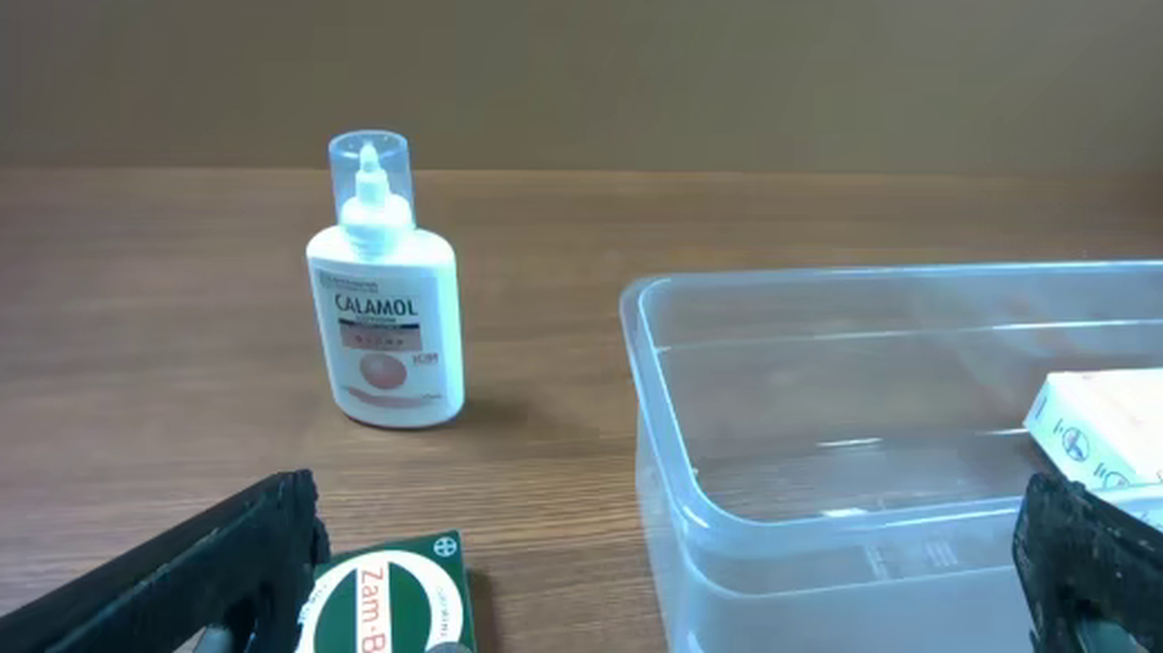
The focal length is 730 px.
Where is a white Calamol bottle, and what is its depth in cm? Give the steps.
Location: (381, 262)
Endpoints: (314, 291), (454, 269)
Size in the image = sqrt((454 - 314)**2 + (291 - 269)**2) = 142 px
Physical size ~ 5.9 cm
Depth = focal length * physical size / size in the image = 730 * 5.9 / 142 = 30.3 cm
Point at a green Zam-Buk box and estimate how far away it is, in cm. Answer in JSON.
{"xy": [390, 604], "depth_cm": 23.6}
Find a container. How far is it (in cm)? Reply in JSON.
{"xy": [837, 383], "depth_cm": 34.0}
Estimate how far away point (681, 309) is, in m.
0.298
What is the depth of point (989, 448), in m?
0.366
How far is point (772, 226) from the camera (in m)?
0.565
